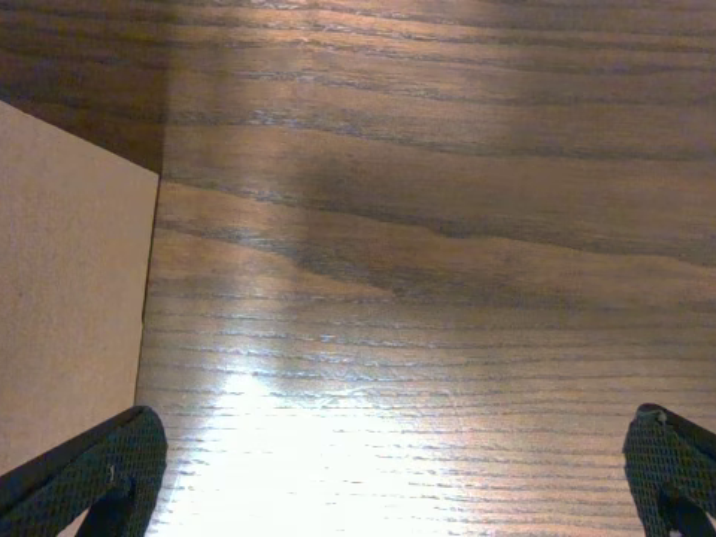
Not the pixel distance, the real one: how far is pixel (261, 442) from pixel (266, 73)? 4.6 inches.
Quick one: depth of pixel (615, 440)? 5.7 inches.
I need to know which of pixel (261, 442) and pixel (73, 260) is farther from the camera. Pixel (261, 442).
